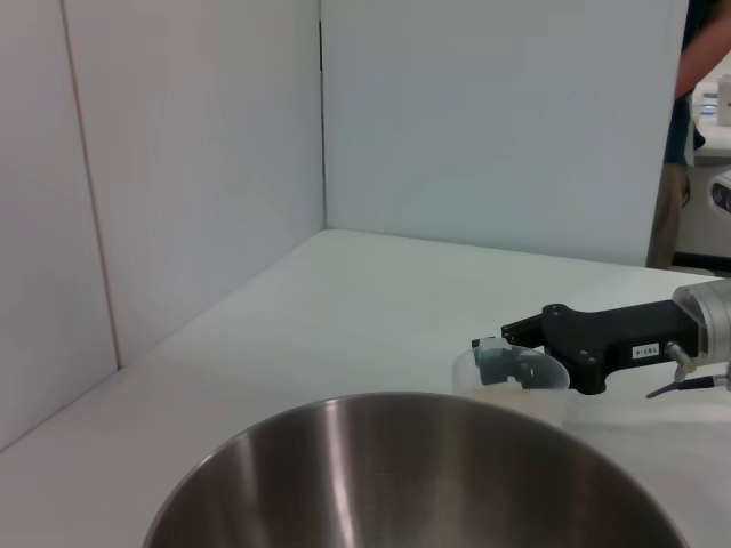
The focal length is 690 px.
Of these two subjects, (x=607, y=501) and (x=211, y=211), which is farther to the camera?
(x=211, y=211)

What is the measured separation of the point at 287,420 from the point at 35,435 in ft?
0.80

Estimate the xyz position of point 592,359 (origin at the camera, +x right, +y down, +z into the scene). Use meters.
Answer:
(0.154, 0.054, 0.461)

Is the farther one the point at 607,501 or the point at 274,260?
the point at 274,260

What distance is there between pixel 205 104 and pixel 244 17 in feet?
0.34

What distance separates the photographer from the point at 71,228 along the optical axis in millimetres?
517

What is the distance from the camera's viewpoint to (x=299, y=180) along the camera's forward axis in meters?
0.83

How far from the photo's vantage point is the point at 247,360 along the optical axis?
0.60 metres

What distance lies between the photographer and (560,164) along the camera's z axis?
785 millimetres

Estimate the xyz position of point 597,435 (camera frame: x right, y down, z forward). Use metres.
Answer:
(0.171, 0.113, 0.499)

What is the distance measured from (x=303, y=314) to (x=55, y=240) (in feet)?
0.83

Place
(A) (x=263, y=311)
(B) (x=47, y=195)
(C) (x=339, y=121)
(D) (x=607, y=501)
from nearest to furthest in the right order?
(D) (x=607, y=501) → (B) (x=47, y=195) → (A) (x=263, y=311) → (C) (x=339, y=121)

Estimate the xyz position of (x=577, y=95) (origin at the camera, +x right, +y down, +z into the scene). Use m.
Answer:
(0.235, -0.195, 0.751)

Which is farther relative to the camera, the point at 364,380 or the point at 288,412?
the point at 364,380

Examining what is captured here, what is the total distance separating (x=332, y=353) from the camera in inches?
24.10

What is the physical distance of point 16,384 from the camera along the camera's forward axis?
0.49m

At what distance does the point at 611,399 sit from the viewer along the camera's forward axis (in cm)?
54.1

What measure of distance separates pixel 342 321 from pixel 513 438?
1.041ft

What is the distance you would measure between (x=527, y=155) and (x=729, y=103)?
1.18 meters

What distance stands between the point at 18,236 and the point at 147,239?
13.1 cm

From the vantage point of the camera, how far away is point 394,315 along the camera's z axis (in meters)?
0.68

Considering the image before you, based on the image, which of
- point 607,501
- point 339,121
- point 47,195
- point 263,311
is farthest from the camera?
point 339,121

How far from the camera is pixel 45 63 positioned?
0.47 meters
